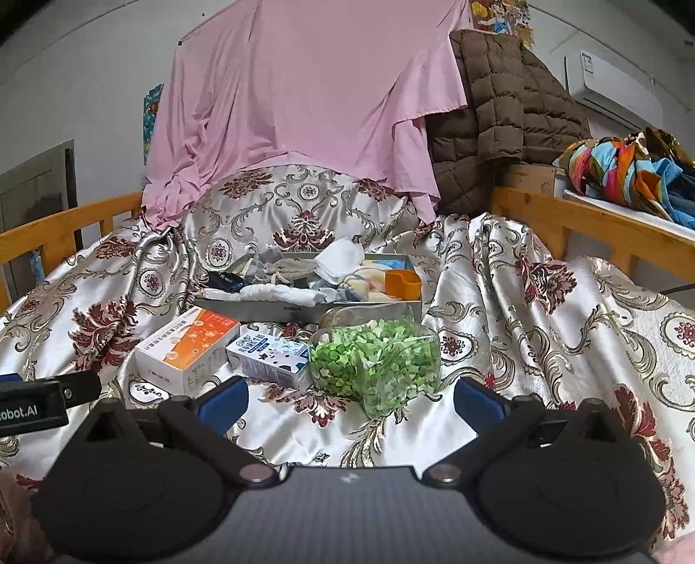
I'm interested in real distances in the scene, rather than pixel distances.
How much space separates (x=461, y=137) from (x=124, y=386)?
995 mm

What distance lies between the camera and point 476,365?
0.332m

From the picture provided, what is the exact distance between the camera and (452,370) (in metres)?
0.337

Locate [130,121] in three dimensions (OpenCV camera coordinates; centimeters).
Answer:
(-101.7, -82.8, 104.4)

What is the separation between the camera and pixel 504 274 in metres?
0.489

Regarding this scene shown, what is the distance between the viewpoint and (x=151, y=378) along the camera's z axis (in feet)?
1.008

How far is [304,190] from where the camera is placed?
82.4 centimetres

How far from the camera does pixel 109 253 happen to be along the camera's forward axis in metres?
0.511

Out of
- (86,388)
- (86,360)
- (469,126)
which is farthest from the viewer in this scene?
(469,126)

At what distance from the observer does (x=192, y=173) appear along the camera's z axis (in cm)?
101.0

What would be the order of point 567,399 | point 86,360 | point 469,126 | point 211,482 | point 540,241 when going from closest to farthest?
point 211,482
point 567,399
point 86,360
point 540,241
point 469,126

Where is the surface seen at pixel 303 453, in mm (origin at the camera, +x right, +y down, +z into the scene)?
(-42, 136, 262)

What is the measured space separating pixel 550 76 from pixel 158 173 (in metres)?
1.537

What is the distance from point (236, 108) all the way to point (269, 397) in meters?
1.193

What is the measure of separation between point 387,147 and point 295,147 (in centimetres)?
34.0

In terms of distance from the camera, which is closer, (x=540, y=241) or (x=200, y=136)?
(x=540, y=241)

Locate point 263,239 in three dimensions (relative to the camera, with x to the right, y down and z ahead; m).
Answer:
(-0.207, -0.145, 0.734)

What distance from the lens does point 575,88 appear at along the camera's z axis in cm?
105.8

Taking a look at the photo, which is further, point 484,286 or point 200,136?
point 200,136

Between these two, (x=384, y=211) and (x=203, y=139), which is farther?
(x=203, y=139)

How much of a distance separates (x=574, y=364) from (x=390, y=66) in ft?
4.085

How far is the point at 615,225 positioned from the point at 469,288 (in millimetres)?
297

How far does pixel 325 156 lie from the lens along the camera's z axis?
43.73 inches
